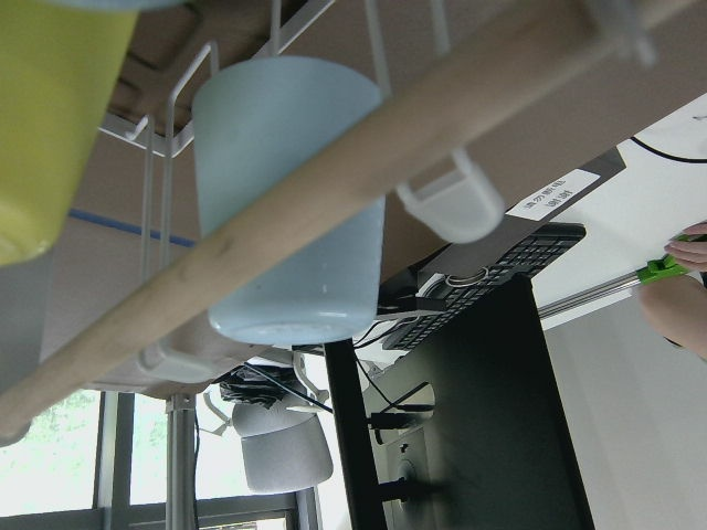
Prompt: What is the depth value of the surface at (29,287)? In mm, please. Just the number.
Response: 212

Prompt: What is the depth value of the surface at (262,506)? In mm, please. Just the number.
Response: 2320

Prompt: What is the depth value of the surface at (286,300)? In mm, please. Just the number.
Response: 153

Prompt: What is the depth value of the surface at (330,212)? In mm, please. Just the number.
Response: 92

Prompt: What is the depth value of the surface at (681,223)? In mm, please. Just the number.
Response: 755

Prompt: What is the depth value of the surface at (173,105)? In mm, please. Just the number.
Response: 269

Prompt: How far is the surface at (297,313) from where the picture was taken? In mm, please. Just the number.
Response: 155

